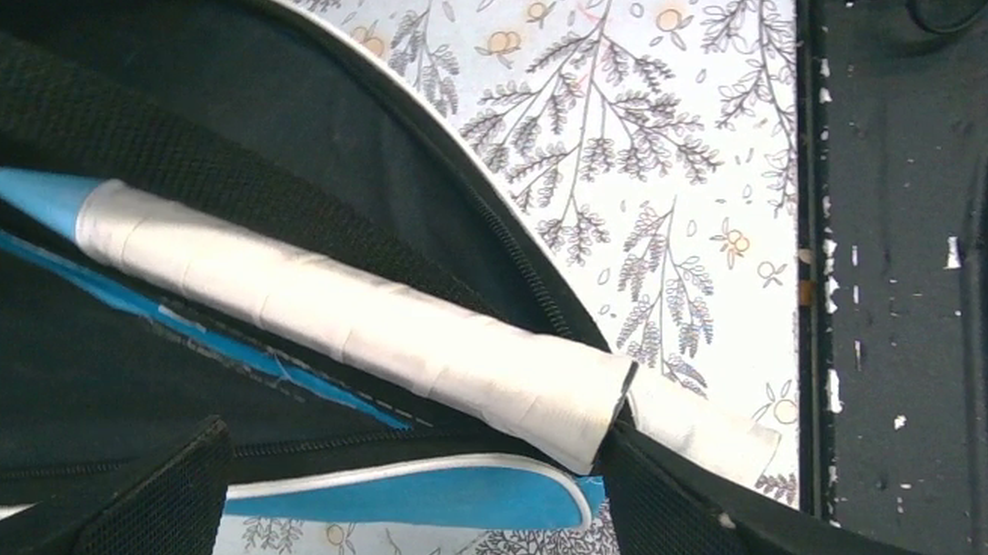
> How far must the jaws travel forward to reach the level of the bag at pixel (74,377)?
45mm ahead.
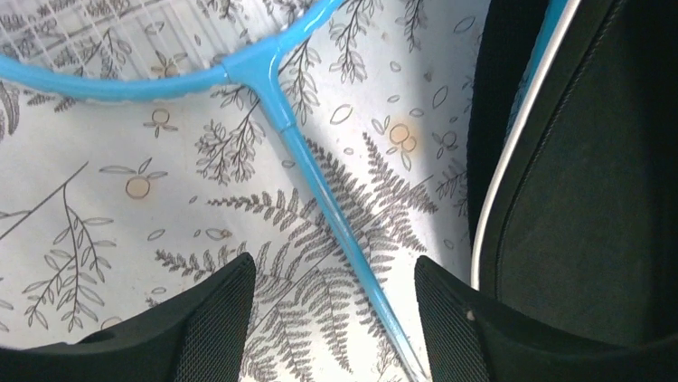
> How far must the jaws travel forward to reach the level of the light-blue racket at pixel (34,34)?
45mm ahead.
